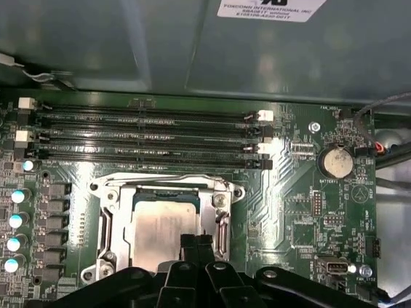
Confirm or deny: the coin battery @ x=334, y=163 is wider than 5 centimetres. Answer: No
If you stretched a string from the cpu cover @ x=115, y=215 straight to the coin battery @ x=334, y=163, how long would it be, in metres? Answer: ~0.146 metres
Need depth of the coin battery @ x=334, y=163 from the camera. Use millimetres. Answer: ~189 millimetres
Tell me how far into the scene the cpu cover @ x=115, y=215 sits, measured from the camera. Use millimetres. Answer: ~180 millimetres
